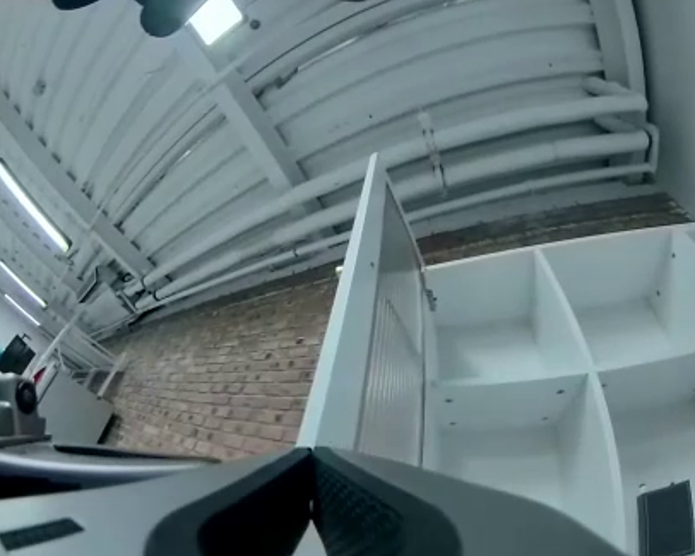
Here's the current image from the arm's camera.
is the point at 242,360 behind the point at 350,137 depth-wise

no

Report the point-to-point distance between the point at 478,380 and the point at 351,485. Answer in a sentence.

The point at 478,380 and the point at 351,485 are 38 cm apart.

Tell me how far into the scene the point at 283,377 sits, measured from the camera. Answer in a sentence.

The image puts the point at 283,377 at a depth of 98 cm.

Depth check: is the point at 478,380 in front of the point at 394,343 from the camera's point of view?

no

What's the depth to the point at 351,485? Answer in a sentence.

The point at 351,485 appears at a camera distance of 7 cm.

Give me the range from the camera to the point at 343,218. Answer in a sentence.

The image puts the point at 343,218 at a depth of 128 cm.

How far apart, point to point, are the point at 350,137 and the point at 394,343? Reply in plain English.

Straight-line distance, the point at 350,137 to the point at 394,343: 142 cm.

